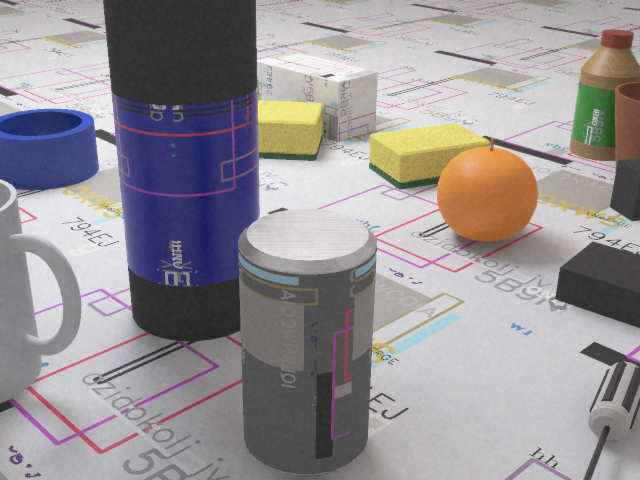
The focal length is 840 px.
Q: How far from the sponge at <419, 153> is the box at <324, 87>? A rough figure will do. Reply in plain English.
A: Approximately 17 cm.
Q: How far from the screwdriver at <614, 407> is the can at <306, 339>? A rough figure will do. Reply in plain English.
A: Approximately 18 cm.
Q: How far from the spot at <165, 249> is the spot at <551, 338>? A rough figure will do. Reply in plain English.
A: Approximately 25 cm.
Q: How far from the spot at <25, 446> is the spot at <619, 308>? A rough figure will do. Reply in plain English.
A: Approximately 38 cm.
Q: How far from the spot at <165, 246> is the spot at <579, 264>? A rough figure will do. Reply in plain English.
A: Approximately 29 cm.
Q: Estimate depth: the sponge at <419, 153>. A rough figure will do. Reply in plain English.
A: 77 cm or so.
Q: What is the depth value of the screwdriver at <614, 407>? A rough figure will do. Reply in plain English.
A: About 44 cm.
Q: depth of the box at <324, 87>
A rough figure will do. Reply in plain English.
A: It's 89 cm away.
